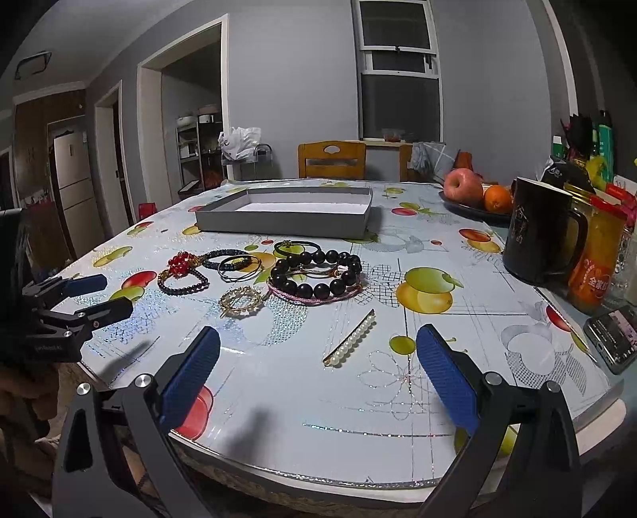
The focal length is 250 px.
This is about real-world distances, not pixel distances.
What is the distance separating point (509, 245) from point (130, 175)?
3046 millimetres

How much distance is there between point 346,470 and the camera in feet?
0.280

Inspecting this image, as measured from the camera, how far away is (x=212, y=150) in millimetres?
2411

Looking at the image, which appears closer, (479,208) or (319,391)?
(319,391)

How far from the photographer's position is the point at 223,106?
145.7cm

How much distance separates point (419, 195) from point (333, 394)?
602mm

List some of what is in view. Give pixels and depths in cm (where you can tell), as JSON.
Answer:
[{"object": "phone", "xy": [615, 336]}, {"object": "red bead ornament", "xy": [178, 261], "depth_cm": 28.4}, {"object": "gold hair clip", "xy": [241, 301], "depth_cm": 22.0}, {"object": "apple", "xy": [464, 185], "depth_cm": 41.8}, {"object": "orange jar", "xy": [597, 263]}, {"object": "black large-bead bracelet", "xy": [318, 271]}]

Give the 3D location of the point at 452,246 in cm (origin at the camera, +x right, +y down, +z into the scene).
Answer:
(19.7, -2.2, 31.4)

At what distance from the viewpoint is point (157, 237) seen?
0.402 meters

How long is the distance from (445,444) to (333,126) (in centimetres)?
158.5

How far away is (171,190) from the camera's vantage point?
237.2cm

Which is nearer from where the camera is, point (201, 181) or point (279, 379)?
point (279, 379)

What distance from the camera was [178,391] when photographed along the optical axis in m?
0.067

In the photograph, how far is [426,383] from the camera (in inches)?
5.07

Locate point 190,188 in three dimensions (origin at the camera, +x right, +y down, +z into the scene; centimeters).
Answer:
(-142.9, -83.6, 246.3)

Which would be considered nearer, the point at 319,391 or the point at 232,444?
the point at 232,444

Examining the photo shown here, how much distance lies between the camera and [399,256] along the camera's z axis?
29.2 centimetres

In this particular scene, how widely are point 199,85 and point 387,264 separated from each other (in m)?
3.373
